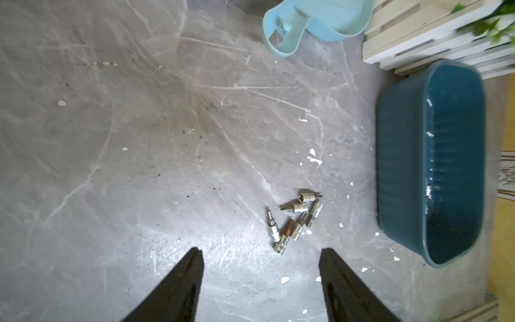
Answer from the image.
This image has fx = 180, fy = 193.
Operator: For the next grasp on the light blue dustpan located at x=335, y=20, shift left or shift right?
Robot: Right.
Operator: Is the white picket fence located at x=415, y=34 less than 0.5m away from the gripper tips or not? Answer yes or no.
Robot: Yes.
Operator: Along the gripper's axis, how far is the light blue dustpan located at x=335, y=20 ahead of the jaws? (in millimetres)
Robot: 216mm.
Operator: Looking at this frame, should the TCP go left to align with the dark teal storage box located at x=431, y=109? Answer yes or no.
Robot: No.
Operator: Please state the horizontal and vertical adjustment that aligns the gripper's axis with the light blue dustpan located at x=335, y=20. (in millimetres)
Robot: 98mm right, 129mm up.
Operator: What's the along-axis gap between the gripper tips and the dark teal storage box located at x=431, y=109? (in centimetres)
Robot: 25.0cm.
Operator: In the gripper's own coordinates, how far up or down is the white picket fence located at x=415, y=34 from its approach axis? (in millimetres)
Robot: 111mm up.
